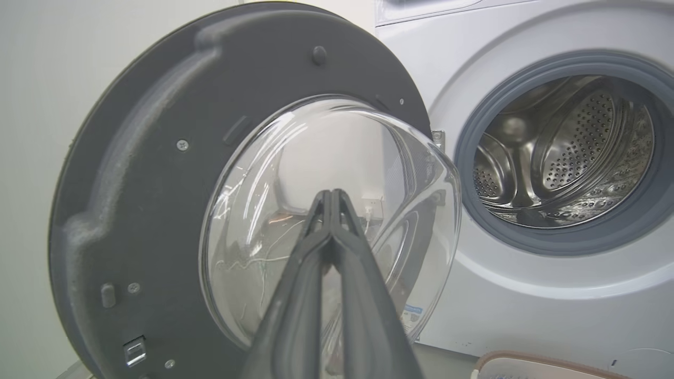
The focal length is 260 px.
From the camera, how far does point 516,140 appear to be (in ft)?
2.431

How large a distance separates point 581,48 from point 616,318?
47.5 centimetres

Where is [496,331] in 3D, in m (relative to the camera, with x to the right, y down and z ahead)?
(0.344, 0.322, 0.538)

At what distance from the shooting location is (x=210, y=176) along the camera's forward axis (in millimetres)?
190

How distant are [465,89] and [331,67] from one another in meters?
0.286

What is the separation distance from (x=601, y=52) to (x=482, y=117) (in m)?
0.174

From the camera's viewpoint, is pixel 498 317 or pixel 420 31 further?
pixel 498 317

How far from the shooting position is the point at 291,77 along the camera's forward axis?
228mm

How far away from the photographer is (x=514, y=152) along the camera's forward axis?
2.458 ft

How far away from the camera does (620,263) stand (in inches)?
16.42

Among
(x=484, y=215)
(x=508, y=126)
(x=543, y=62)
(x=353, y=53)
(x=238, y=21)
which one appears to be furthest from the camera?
(x=508, y=126)

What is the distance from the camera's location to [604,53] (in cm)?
34.1

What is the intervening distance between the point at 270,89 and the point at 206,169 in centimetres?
8.5

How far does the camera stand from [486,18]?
1.203 feet

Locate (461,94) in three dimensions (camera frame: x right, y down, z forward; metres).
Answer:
(0.212, -0.149, 0.434)

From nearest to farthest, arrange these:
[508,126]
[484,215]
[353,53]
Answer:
[353,53]
[484,215]
[508,126]

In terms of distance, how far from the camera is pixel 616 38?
32.8 cm

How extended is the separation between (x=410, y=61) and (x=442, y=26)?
0.066 m

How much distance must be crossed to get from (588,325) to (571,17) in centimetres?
53.7

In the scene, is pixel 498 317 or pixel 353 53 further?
pixel 498 317

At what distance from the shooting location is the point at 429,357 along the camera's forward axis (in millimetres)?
622

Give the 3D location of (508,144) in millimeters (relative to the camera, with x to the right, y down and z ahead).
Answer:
(503, -110, 745)

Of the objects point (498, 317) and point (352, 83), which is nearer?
point (352, 83)
